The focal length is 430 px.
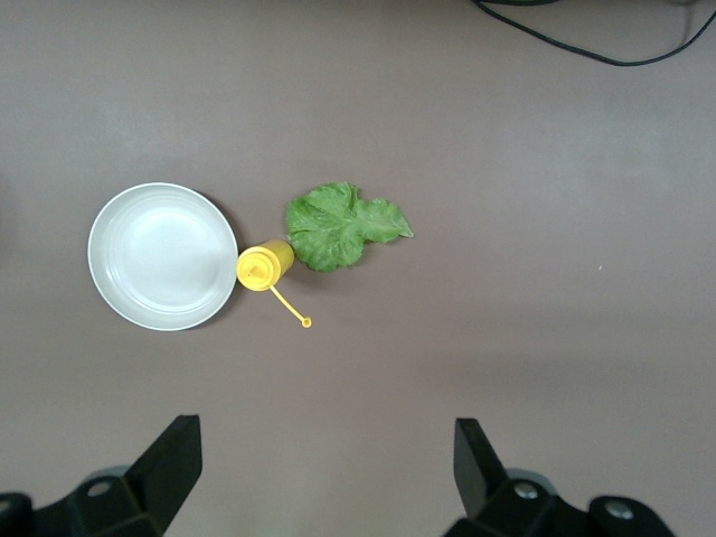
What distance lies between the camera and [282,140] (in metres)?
0.58

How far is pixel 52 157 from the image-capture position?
57.4cm

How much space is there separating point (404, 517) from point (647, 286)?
0.50m

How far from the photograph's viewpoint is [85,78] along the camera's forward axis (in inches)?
22.04

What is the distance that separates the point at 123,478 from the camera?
4.41 inches

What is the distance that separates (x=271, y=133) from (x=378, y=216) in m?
0.18

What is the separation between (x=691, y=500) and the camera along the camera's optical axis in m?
0.67

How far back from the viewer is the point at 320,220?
584 mm

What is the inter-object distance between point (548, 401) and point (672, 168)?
1.225 ft

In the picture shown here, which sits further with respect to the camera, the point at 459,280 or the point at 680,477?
the point at 680,477

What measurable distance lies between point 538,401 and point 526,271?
0.651ft

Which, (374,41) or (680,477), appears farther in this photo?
(680,477)

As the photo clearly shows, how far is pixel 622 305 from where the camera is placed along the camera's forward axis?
0.62m

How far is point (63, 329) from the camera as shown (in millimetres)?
610

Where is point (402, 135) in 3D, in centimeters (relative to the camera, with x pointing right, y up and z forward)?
(5.6, 18.1, 58.1)

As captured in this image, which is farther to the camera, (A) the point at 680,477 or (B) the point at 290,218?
(A) the point at 680,477

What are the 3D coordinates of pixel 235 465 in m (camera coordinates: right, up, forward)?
(-0.188, -0.295, 0.648)

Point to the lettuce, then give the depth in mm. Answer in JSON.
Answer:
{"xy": [341, 224], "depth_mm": 585}
